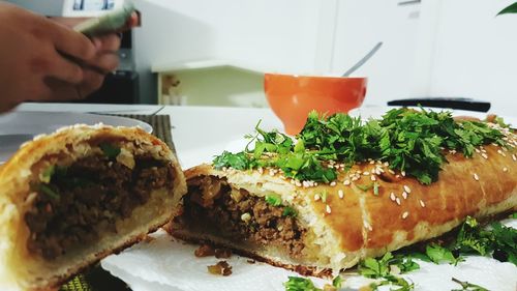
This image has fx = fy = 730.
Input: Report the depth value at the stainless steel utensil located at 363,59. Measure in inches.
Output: 42.7
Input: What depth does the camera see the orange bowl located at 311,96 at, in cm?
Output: 92.8
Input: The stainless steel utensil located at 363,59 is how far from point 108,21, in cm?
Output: 42.0
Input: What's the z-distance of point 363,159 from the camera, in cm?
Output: 72.6
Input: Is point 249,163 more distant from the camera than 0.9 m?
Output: No.
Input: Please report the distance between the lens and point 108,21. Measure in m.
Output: 0.823
